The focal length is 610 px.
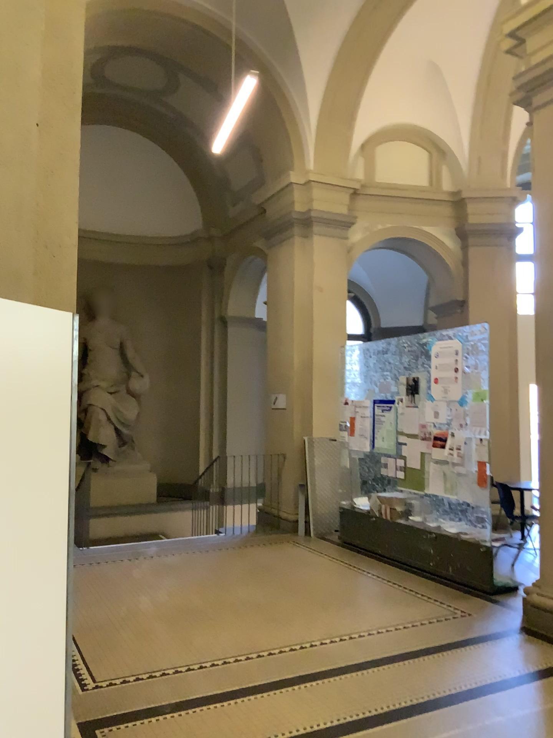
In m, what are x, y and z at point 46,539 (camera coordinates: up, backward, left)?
(-0.57, -1.95, 0.73)

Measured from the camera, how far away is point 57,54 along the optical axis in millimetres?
2654

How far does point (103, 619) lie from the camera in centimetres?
455

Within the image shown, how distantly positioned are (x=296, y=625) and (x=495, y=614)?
62.6 inches

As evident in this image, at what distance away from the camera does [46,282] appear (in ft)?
8.11

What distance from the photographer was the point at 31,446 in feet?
6.25

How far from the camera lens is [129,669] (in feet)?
12.3

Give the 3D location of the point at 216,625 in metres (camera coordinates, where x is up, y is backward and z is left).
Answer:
(-1.95, -4.53, 0.44)

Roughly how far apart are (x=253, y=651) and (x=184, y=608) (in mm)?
1020

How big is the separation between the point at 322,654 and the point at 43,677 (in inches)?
100

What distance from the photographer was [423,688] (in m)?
3.57

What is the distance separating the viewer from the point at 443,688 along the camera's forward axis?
3572mm

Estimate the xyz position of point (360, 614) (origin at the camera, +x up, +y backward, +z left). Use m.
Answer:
(-2.01, -4.89, -0.67)

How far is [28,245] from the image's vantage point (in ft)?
7.97

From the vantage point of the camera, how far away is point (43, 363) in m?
1.96
